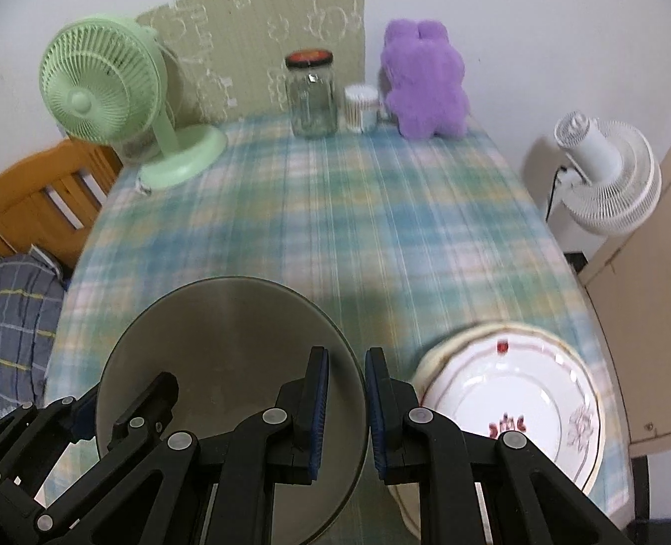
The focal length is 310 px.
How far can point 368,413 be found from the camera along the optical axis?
0.10 metres

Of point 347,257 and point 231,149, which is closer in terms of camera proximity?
point 347,257

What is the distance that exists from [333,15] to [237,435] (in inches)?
22.17

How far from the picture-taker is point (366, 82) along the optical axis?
492mm

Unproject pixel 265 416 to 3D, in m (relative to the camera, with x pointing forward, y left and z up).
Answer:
(0.077, 0.019, -0.040)

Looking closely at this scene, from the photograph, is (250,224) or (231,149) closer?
(250,224)

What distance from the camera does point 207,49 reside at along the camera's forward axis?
398 mm

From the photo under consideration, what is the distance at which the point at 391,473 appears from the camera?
63 millimetres

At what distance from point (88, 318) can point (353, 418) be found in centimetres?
39.5

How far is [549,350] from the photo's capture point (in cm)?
21.2

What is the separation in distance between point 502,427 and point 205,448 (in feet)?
0.77

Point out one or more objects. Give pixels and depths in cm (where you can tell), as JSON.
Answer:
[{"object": "white fan", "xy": [606, 172]}, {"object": "purple plush toy", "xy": [424, 78], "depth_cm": 38.9}, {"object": "glass jar", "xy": [311, 95]}, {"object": "green fan", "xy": [103, 88]}, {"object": "patterned plate", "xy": [521, 386], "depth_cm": 21.8}]

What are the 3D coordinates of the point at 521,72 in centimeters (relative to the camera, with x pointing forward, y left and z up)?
(44.9, -38.2, 42.0)

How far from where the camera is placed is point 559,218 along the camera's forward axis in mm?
860

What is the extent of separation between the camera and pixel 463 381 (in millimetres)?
215

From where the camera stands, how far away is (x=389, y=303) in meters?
0.30

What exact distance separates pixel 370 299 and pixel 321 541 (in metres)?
0.24

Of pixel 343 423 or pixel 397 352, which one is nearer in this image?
pixel 343 423
